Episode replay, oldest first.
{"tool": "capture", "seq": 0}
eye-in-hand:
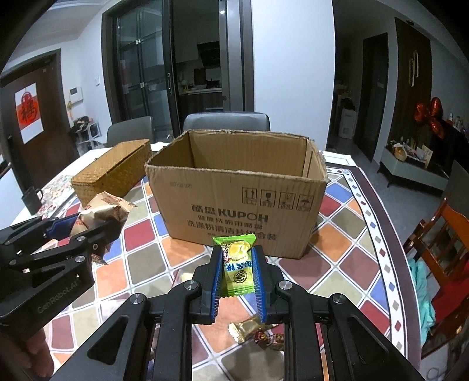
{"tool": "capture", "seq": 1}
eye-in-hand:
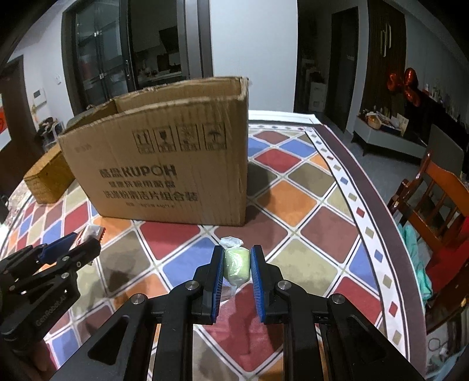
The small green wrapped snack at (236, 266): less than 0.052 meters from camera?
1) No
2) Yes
1)
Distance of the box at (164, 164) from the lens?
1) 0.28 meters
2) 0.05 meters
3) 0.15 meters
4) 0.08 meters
3)
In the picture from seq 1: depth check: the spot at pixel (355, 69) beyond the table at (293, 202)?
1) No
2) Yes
2)
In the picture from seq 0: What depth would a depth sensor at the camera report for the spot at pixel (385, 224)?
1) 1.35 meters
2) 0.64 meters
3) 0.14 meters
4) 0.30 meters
4)
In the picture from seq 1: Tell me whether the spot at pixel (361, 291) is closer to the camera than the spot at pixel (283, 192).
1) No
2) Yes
2)
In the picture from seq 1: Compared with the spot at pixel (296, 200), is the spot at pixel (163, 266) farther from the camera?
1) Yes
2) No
2)
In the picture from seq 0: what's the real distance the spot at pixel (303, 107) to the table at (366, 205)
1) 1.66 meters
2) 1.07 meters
2)
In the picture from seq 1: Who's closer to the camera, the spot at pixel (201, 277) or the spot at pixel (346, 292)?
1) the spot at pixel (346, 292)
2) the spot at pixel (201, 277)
2)
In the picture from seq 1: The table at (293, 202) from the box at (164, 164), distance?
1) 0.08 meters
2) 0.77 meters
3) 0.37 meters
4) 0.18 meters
4)
